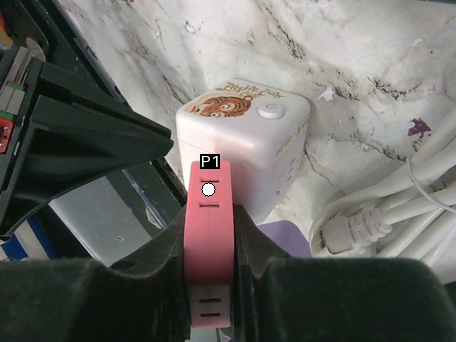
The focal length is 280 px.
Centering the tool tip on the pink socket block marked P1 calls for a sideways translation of 0.3cm left.
